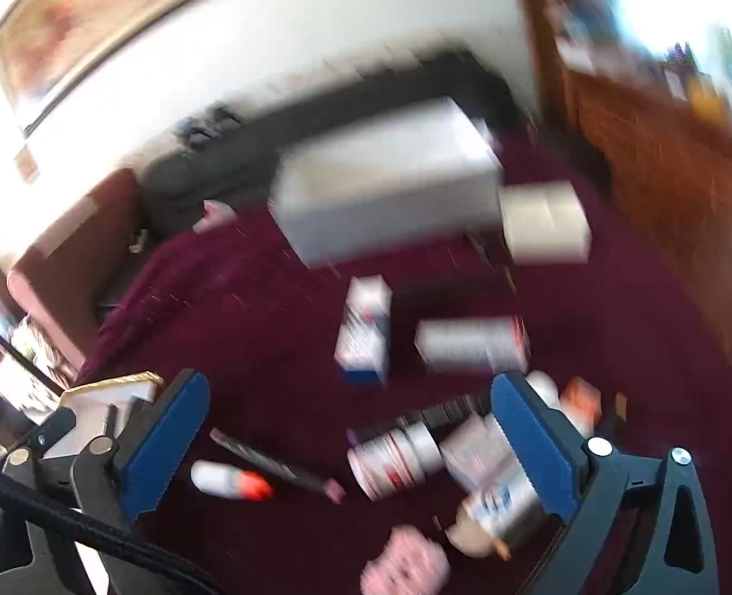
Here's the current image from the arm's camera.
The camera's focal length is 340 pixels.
The point at (236, 131) appears at a camera distance of 51.4 inches.
The large white-grey box located at (387, 201) is farther from the camera than the white-red bottle located at (393, 458) by 7.0 inches.
The direct distance between the smaller white box located at (544, 221) and the point at (207, 182) works out to 56.6 inches.
The point at (207, 182) is at a depth of 53.5 inches.
The picture puts the red-capped tube located at (229, 478) at a depth of 9.4 inches.
